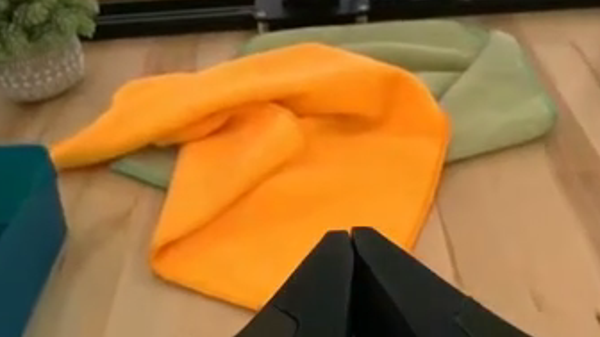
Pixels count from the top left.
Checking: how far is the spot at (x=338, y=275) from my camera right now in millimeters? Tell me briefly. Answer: 83 mm or so.
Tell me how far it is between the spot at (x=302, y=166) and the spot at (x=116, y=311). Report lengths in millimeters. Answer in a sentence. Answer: The distance is about 164 mm.
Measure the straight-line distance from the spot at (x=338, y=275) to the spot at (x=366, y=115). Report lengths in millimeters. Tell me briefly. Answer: Around 382 mm.
